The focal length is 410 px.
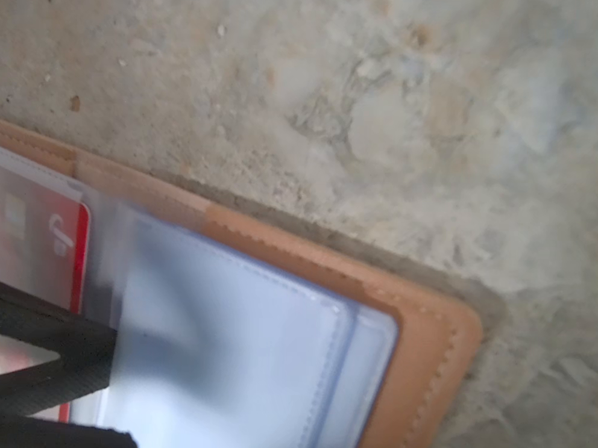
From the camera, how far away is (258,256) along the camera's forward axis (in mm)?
90

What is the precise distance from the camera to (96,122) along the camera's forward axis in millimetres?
106

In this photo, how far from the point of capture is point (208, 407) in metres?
0.095

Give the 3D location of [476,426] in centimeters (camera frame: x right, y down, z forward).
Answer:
(3.3, 3.6, 7.6)

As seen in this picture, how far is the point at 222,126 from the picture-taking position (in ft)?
0.304

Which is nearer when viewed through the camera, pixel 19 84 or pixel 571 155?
pixel 571 155

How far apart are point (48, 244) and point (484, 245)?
11.3 cm

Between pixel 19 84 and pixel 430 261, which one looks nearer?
pixel 430 261

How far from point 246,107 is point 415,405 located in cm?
6.7

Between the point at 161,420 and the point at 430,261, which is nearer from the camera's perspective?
the point at 430,261

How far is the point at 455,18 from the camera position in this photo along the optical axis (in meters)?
0.076

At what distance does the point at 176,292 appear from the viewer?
0.317 feet

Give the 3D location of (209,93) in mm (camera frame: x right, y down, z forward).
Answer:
(-20, -26, 93)

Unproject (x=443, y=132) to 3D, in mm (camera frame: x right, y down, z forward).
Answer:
(24, -14, 77)

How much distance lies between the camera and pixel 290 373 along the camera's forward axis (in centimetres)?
8.7

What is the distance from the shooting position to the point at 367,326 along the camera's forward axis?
81 millimetres

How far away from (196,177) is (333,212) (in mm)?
34

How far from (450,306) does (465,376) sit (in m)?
0.013

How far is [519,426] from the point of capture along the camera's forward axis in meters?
0.074

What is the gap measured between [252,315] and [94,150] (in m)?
0.061
